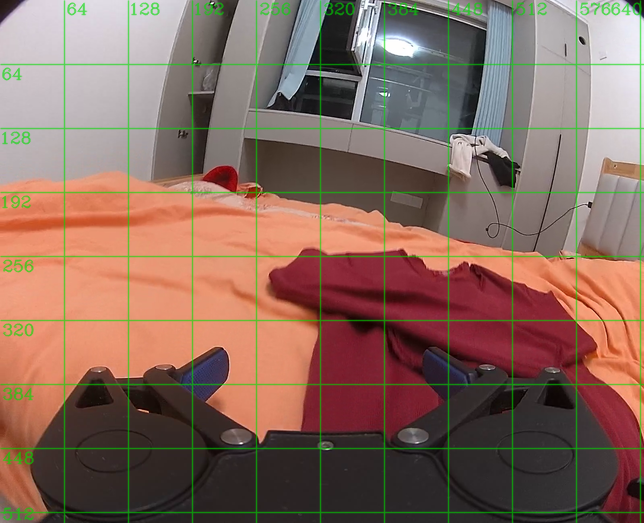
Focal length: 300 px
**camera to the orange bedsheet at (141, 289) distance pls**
0.7 feet

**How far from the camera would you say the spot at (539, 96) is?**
4.4 feet

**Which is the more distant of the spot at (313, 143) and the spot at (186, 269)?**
the spot at (313, 143)

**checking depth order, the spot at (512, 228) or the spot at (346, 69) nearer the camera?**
the spot at (512, 228)

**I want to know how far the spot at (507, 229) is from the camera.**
5.5 feet

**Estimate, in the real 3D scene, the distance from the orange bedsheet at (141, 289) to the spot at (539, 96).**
7.3 feet

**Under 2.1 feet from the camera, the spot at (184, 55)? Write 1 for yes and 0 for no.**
0

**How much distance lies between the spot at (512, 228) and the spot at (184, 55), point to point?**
8.0 feet

